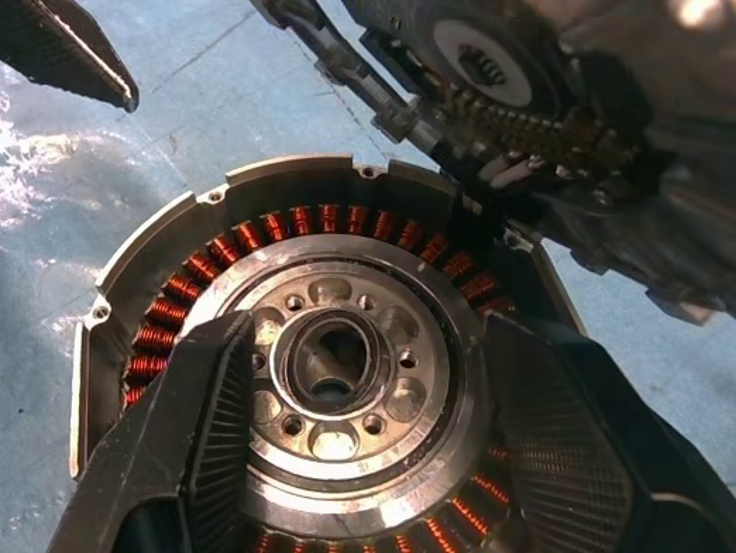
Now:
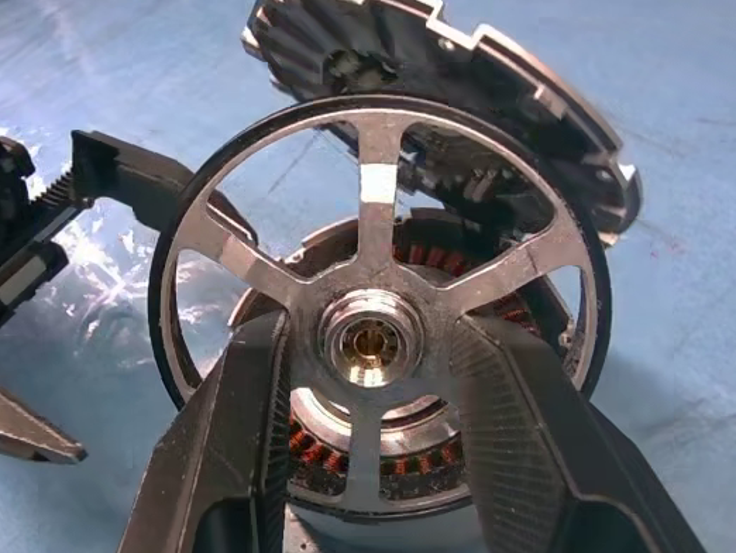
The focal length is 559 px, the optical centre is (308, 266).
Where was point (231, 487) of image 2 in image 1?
on the gripper
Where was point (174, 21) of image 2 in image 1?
out of view
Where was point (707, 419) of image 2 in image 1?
hidden
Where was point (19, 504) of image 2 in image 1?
out of view
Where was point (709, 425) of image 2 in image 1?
hidden
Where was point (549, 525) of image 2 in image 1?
on the gripper
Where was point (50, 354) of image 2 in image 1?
out of view
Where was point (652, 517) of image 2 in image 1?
on the gripper
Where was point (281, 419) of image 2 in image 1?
on the gripper
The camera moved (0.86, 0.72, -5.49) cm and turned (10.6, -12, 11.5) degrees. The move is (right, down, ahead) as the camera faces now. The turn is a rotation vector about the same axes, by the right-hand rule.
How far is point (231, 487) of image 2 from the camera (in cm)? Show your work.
In image 1: it moves with the camera, so can't triangulate
Depth ~ 6.1 cm
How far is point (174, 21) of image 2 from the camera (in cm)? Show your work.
In image 1: out of view, so can't triangulate
Depth ~ 47.4 cm
